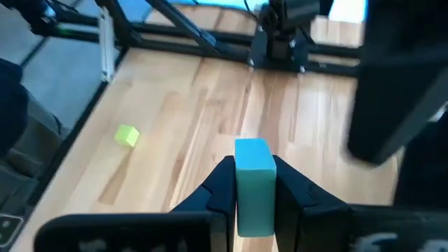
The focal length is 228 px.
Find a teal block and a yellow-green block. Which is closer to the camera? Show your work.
Teal block: pixel (253, 181), depth ≈ 8.2 cm
Yellow-green block: pixel (127, 135), depth ≈ 41.9 cm
Compare the depths: 8.2 < 41.9
Closer to the camera: teal block
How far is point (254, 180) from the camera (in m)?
0.082
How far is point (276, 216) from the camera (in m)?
0.082
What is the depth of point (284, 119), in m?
0.441
